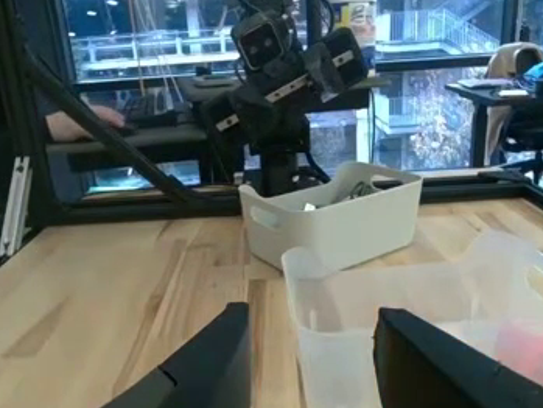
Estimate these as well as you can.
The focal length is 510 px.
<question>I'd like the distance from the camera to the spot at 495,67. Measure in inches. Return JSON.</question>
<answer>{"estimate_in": 138.3}</answer>
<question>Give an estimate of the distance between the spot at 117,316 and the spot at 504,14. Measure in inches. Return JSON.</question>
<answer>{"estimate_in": 147.8}</answer>
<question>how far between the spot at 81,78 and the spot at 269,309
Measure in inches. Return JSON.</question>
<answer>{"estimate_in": 135.5}</answer>
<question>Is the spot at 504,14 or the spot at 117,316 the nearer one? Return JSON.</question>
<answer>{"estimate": "spot at 117,316"}</answer>
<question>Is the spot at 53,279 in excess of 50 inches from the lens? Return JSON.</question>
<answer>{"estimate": false}</answer>
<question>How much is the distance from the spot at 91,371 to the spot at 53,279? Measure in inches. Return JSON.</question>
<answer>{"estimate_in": 8.4}</answer>
